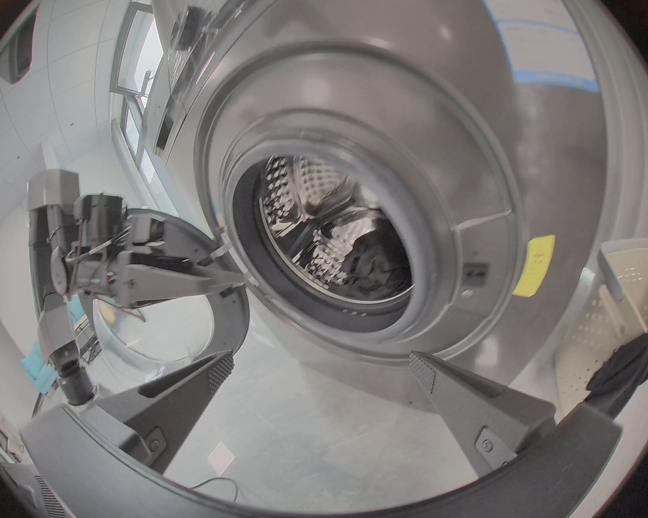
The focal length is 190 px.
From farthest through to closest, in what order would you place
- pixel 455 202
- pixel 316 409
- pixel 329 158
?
pixel 316 409 > pixel 329 158 > pixel 455 202

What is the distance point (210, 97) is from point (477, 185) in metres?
0.263

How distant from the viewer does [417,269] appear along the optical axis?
0.163 m

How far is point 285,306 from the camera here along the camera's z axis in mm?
378

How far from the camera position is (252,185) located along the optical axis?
0.269 m

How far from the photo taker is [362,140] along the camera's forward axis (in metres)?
0.125

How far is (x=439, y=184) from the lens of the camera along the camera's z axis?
0.380 feet

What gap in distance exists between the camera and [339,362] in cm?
40.1

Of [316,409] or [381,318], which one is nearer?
[381,318]

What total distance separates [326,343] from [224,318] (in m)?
0.230

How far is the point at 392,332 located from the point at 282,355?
59.3cm

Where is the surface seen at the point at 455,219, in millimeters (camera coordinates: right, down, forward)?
(98, -29, 124)

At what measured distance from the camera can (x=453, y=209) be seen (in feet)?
0.395

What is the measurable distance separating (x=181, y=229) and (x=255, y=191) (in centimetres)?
15.9

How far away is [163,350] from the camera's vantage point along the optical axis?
345 millimetres

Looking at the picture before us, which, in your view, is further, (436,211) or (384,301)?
(384,301)

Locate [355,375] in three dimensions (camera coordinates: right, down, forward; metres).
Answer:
(0.077, 0.276, 0.405)

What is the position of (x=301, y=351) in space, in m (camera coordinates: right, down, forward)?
(-0.063, 0.269, 0.515)

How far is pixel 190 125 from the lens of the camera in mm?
187

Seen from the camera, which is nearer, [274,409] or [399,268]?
[399,268]

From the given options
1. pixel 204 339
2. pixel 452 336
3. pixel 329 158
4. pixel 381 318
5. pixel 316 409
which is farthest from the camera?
pixel 316 409

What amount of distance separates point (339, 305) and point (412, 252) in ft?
0.809

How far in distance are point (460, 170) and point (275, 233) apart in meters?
0.360
